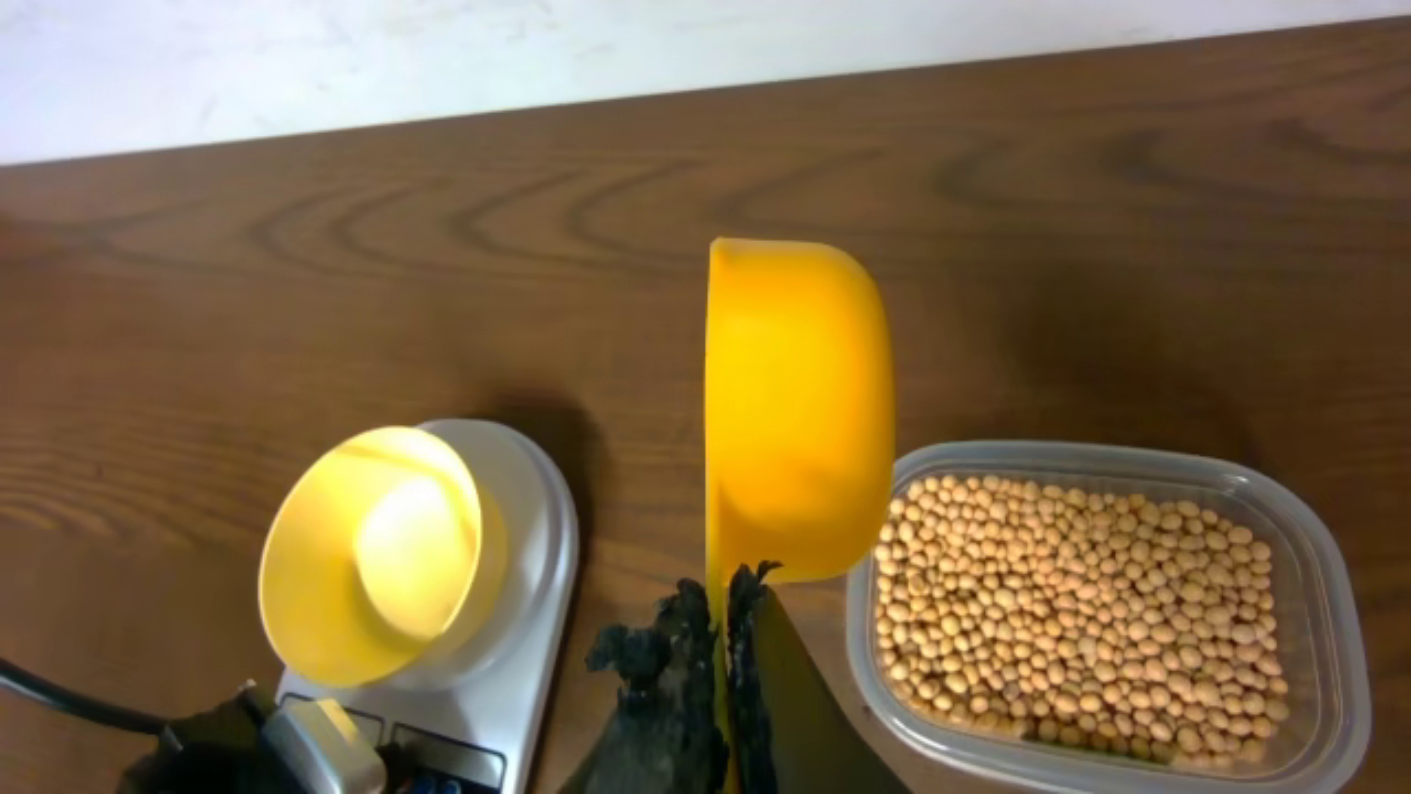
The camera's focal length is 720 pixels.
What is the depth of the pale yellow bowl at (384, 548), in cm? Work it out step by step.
True size ≈ 12.1 cm
Edges: (261, 614), (488, 500)
Size in the image = √((488 − 261)² + (614 − 500)²) = 254 px
Depth = focal length × true size ÷ size in the image = 720 × 12.1 ÷ 254 = 34.3 cm
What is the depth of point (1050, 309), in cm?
37.2
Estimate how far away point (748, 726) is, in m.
0.07
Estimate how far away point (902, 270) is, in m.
0.40
